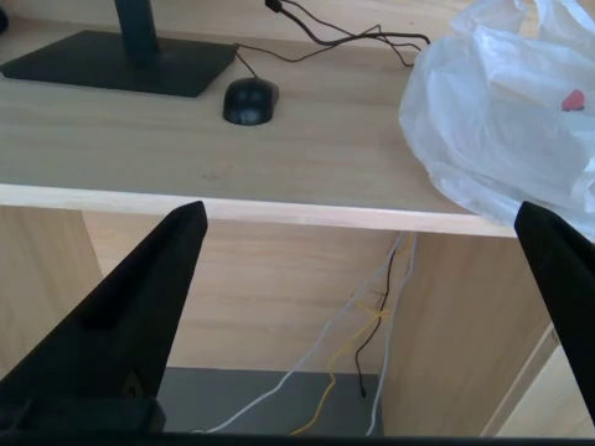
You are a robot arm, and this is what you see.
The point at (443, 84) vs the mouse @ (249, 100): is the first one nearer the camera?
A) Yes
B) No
A
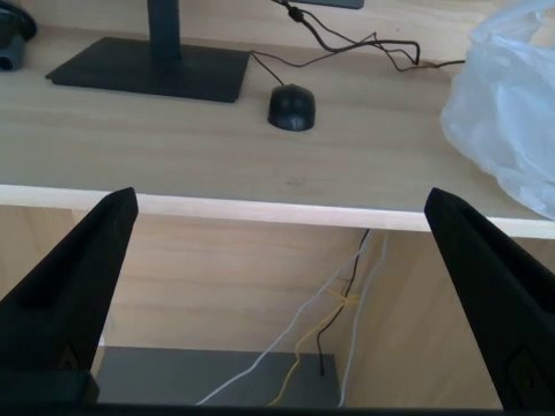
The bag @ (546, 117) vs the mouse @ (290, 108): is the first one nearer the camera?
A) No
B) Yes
B
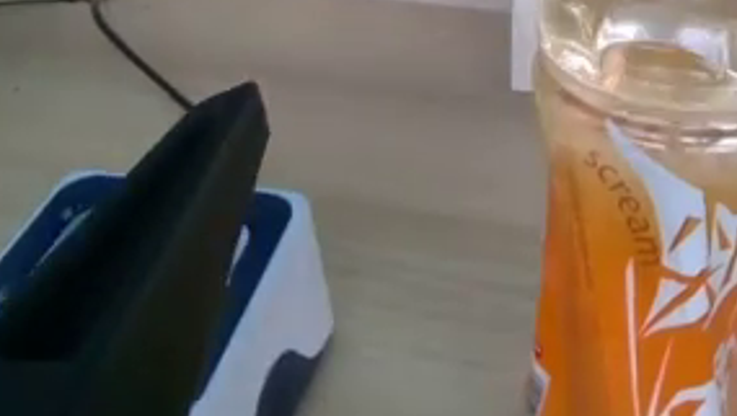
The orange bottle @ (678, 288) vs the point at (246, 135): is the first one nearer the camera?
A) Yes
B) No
B
